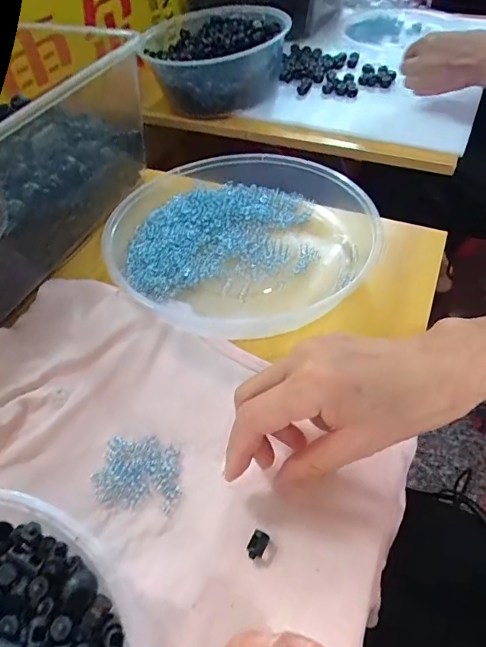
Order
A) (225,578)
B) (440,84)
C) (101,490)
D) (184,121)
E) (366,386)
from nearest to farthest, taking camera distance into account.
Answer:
1. (366,386)
2. (225,578)
3. (101,490)
4. (440,84)
5. (184,121)

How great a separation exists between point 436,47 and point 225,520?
598 millimetres

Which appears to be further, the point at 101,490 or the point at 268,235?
the point at 268,235

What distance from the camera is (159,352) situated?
33.0 cm

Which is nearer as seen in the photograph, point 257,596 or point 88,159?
point 257,596

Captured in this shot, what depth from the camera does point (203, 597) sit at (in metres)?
0.235

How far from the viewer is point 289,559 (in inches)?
9.58

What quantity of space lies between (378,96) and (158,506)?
2.151 ft

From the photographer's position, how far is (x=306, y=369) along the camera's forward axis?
21.9 centimetres

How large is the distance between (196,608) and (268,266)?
253 mm

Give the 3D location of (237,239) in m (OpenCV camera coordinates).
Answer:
(-0.005, -0.079, 0.396)

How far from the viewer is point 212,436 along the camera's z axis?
0.289 m

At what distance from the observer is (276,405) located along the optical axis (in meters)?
0.221

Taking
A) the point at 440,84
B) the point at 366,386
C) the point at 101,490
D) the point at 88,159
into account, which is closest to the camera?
the point at 366,386

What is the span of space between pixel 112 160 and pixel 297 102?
0.363m

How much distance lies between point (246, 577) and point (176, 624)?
4.3 cm

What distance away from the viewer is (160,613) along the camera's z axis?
23.2cm

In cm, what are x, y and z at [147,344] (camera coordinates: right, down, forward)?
(-7.5, 1.6, 33.4)

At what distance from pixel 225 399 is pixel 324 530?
10.5 centimetres

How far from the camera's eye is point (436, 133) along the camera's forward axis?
61.5 centimetres

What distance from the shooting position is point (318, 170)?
1.373ft

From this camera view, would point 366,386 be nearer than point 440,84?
Yes

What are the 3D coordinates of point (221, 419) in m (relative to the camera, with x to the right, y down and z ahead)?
(-0.015, 0.066, 0.296)
